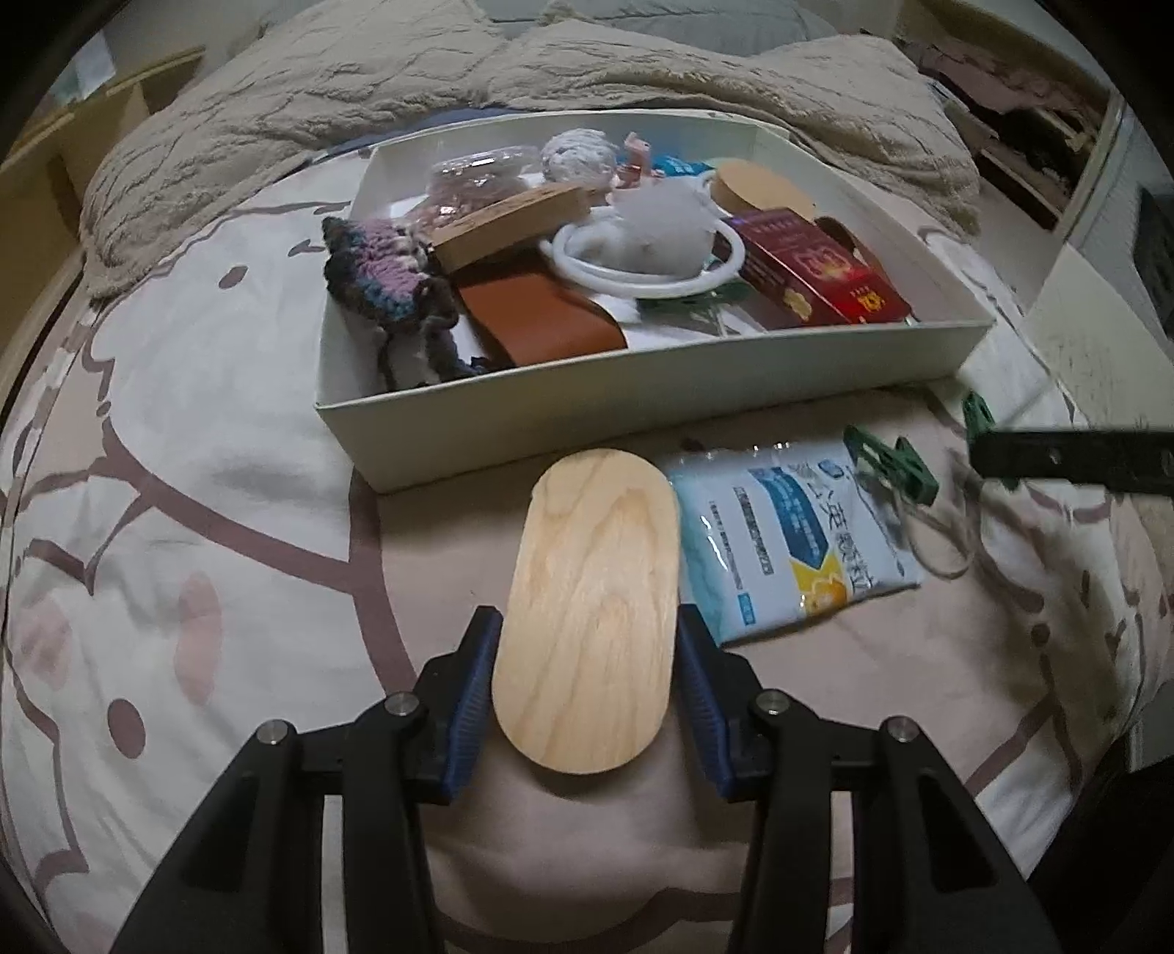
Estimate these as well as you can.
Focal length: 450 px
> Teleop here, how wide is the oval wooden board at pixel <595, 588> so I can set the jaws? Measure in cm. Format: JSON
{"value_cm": 4}
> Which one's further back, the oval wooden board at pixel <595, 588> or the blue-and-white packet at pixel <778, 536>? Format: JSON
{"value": "blue-and-white packet"}
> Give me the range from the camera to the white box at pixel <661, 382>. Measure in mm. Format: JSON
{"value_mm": 133}
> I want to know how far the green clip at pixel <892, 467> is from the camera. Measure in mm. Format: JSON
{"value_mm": 140}
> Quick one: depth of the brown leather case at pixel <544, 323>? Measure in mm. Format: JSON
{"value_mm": 158}
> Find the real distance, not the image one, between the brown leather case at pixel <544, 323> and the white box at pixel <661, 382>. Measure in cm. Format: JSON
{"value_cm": 5}
